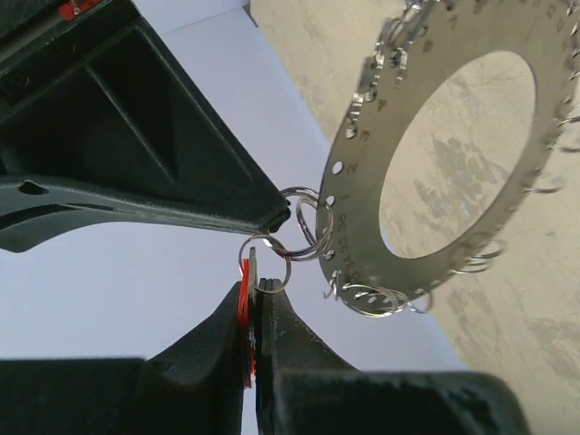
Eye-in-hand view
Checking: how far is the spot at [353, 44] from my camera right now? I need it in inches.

That's 21 in.

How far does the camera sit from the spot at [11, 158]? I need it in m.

Close to 0.13 m.

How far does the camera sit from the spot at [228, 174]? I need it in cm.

It's about 12 cm away.

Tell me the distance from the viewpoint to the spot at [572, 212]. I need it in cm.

Roughly 34 cm from the viewpoint.

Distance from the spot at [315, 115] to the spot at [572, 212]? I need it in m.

My estimate is 0.49 m.

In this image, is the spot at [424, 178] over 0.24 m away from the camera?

yes

